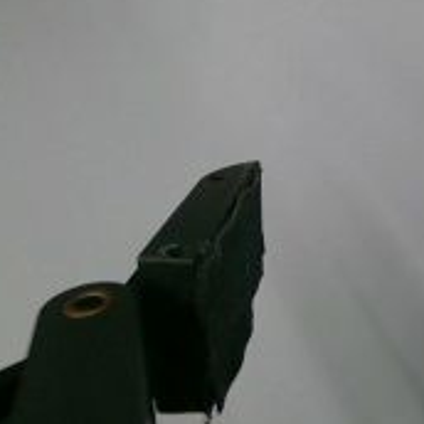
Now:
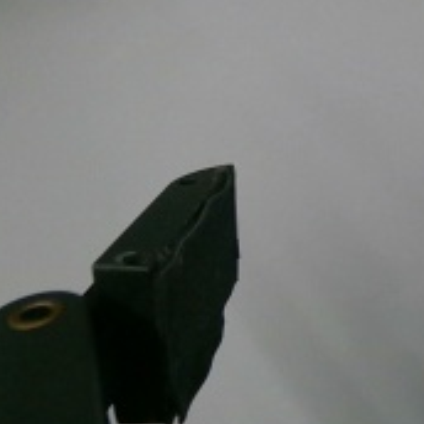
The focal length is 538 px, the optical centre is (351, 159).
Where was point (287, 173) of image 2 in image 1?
[414, 134]
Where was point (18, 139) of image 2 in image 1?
[125, 74]
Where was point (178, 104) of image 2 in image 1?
[293, 47]
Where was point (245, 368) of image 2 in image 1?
[369, 347]
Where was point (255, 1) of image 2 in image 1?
out of view
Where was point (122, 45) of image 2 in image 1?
out of view
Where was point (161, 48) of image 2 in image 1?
out of view
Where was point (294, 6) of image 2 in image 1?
out of view
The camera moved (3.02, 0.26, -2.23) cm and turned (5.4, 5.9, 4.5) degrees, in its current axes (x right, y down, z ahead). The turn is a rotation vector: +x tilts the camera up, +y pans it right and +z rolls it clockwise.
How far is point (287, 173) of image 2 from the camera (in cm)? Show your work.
Same point in image 1: (414, 134)
Lens distortion: small
Without the rotation = (414, 134) rotated by (-5.4, -5.9, -4.5) degrees = (358, 182)
Shift in x = 358 - 287 = 71 px
Pixels from centre = 358 - 351 = 7 px
Depth = (focal length × move right - pixels from centre × move ahead) / shift = (538 × 3.02 - 7 × (-2.23)) / 71 = (1624.76 - (-15.61)) / 71 = 1640.37 / 71 = 23.1 cm
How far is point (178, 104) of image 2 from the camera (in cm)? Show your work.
Same point in image 1: (293, 47)
Lens distortion: small
Without the rotation = (293, 47) rotated by (-5.4, -5.9, -4.5) degrees = (231, 105)
Shift in x = 231 - 178 = 53 px
Pixels from centre = 231 - 351 = -120 px
Depth = (focal length × move right - pixels from centre × move ahead) / shift = (538 × 3.02 - (-120) × (-2.23)) / 53 = (1624.76 - 267.6) / 53 = 1357.16 / 53 = 25.6 cm
